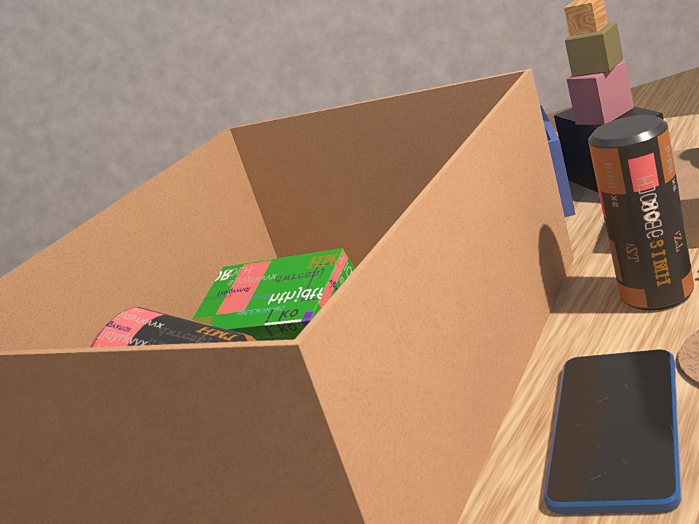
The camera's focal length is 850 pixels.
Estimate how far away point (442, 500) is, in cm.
46.5
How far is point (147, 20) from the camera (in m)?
3.277
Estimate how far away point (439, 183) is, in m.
0.495
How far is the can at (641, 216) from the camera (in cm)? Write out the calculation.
Real size: about 13.9 cm
Opposite edges: (625, 117), (657, 309)
Size in the image = sqrt((657 - 625)^2 + (309 - 117)^2) = 195 px
Distance from the camera = focal length * real size / size in the image = 850 * 13.9 / 195 = 60.6 cm
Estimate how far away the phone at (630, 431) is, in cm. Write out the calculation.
Real size: about 7.1 cm
Opposite edges: (552, 433), (678, 430)
Size in the image = sqrt((678 - 552)^2 + (433 - 430)^2) = 126 px
Distance from the camera = focal length * real size / size in the image = 850 * 7.1 / 126 = 47.9 cm
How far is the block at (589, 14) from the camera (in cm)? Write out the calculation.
Real size: about 3.6 cm
Opposite edges: (566, 19), (605, 12)
Size in the image = sqrt((605 - 566)^2 + (19 - 12)^2) = 40 px
Distance from the camera = focal length * real size / size in the image = 850 * 3.6 / 40 = 76.5 cm
